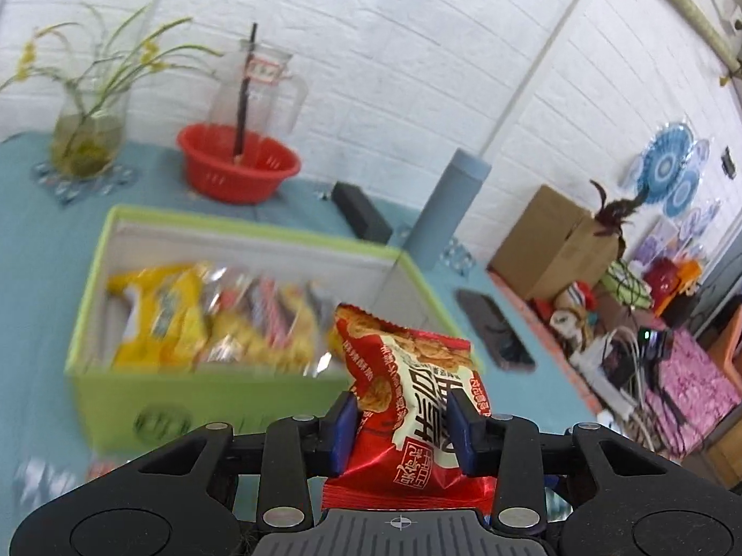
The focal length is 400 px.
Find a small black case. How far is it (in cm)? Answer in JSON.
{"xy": [363, 210], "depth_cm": 60.8}
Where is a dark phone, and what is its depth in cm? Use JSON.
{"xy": [497, 331], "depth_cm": 55.6}
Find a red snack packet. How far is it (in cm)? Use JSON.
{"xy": [414, 395], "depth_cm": 13.1}
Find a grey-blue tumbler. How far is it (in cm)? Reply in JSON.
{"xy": [451, 202], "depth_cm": 56.7}
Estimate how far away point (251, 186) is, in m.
0.479
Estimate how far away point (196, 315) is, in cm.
26.3
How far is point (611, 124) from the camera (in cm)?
85.1
